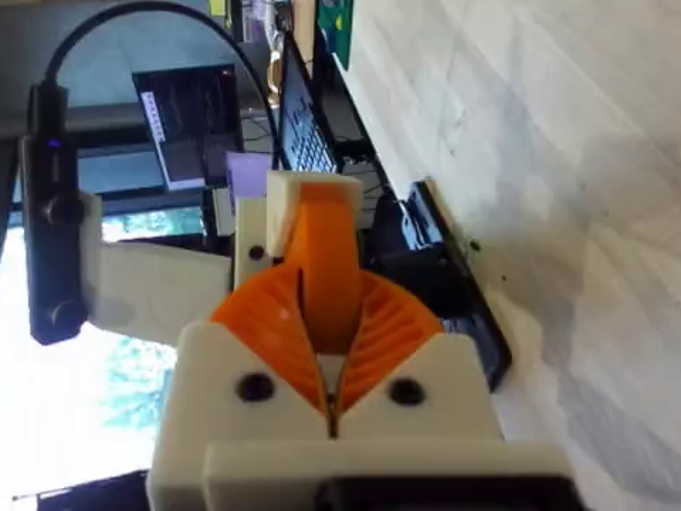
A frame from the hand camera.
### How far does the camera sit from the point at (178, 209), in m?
~2.778 meters

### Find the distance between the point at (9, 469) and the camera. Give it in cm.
~208.9 centimeters

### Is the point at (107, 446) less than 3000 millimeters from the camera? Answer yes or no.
yes

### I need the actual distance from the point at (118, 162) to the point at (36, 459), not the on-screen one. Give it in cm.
~145.2 centimeters

